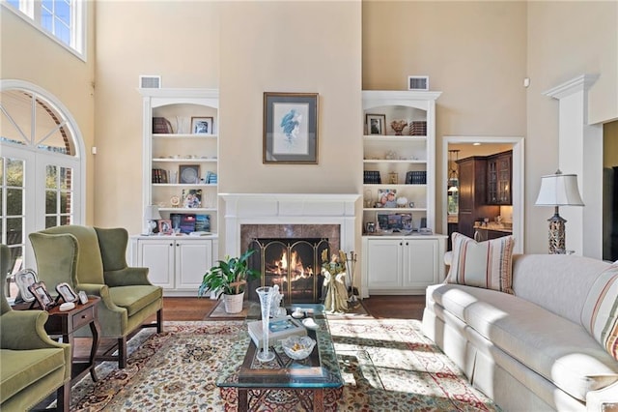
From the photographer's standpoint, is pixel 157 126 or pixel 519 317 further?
pixel 157 126

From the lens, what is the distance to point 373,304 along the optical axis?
4371 mm

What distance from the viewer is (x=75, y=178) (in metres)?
4.64

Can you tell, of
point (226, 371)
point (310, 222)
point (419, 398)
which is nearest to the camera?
point (226, 371)

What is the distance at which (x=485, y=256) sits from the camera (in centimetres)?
306

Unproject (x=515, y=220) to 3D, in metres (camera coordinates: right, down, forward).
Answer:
(3.25, 0.24, 5.29)

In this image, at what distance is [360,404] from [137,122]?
15.7 feet

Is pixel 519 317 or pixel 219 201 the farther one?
pixel 219 201

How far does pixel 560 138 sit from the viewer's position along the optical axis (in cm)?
462

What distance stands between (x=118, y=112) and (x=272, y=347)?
4526 millimetres

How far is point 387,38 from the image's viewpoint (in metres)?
5.20

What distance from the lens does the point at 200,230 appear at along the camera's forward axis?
504 cm

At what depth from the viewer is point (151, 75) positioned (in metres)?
5.04

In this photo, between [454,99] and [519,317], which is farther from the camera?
[454,99]

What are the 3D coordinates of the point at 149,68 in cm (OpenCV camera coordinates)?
(-240, -207, 504)

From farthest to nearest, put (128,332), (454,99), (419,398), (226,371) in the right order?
(454,99), (128,332), (419,398), (226,371)

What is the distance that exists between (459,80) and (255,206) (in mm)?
3726

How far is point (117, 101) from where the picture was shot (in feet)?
16.4

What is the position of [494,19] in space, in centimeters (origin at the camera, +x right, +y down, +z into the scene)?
(290, -290, 524)

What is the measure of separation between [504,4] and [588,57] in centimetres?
170

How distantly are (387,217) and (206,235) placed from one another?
2737 millimetres

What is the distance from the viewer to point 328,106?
179 inches

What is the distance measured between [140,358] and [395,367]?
211cm
